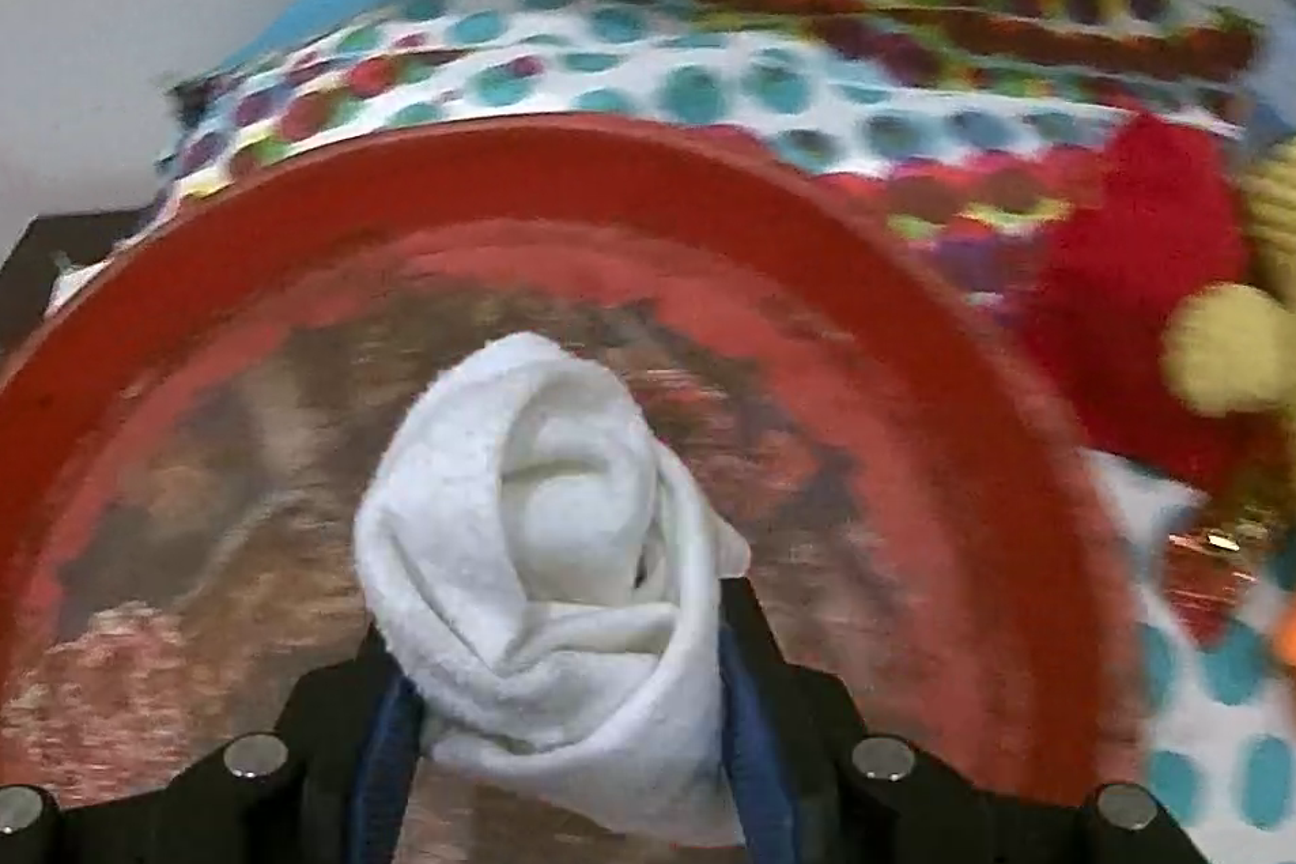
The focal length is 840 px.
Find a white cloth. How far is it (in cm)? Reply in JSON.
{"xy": [540, 554], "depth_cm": 9.0}
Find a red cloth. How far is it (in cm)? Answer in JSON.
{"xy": [1152, 241], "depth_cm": 17.7}
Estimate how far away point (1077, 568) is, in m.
0.148
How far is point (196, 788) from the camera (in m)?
0.067
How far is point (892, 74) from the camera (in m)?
0.291
